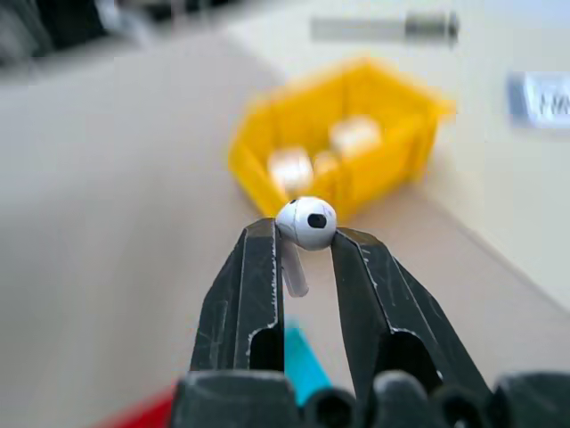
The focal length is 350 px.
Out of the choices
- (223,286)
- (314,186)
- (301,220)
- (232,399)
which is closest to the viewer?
(232,399)

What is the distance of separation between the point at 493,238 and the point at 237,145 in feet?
0.735

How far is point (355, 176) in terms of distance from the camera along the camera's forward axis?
27.2 cm

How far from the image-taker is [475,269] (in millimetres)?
265

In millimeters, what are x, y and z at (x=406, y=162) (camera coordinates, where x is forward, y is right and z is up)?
(304, 104, 42)

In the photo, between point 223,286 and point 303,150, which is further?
point 303,150

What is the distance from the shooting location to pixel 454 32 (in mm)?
523

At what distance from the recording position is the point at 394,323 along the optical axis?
0.061m

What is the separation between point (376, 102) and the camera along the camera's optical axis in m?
0.348

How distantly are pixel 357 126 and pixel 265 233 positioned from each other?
0.290 metres

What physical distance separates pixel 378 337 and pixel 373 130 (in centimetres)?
31.4

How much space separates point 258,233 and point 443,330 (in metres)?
0.043

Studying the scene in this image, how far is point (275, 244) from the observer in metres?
0.079

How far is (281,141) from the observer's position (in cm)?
34.4

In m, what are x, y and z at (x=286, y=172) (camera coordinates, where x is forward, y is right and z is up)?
(0.316, 0.002, 0.035)

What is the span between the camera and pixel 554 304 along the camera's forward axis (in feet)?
0.796

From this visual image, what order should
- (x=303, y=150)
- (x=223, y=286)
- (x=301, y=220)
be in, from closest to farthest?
(x=223, y=286) < (x=301, y=220) < (x=303, y=150)

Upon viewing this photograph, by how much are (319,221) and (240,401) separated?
5.9cm

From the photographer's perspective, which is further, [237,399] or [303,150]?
[303,150]

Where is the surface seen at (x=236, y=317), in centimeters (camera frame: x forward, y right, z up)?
(6.0, -0.8, -1.8)

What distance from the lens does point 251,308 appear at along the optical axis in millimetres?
61

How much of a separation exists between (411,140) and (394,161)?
0.021 metres

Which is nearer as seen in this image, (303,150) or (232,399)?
(232,399)
